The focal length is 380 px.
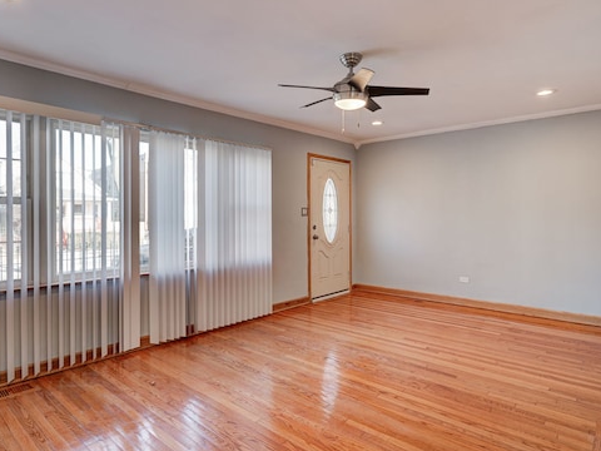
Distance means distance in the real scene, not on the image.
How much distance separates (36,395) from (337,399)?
2298 mm

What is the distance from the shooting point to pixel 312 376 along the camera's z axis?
323 cm

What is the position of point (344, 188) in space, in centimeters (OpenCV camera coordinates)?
(78, -65, 656)

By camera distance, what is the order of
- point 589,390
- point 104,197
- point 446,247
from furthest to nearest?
1. point 446,247
2. point 104,197
3. point 589,390

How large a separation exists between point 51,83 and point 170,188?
139 cm

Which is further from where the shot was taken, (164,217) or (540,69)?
(164,217)

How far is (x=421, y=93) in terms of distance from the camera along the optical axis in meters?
2.96

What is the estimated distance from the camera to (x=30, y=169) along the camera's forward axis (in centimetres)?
317

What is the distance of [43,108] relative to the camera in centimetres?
316

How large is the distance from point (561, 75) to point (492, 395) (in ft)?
9.70

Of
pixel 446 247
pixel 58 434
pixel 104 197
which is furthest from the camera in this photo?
pixel 446 247

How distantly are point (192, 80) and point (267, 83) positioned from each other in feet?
2.44

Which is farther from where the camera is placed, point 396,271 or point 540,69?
point 396,271

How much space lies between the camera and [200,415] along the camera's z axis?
2636 mm

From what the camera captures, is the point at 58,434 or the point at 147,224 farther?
the point at 147,224

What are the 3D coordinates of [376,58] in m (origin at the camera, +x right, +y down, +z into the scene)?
(0.64, -1.41, 3.12)

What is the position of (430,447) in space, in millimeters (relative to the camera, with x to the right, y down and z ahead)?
(765, 1307, 2237)

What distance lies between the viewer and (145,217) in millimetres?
3932

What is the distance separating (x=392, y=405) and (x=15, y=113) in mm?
3712

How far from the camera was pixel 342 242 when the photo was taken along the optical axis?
655 cm

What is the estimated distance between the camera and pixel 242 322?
4.86 meters

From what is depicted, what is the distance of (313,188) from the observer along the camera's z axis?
597cm

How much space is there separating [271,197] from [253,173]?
448 millimetres
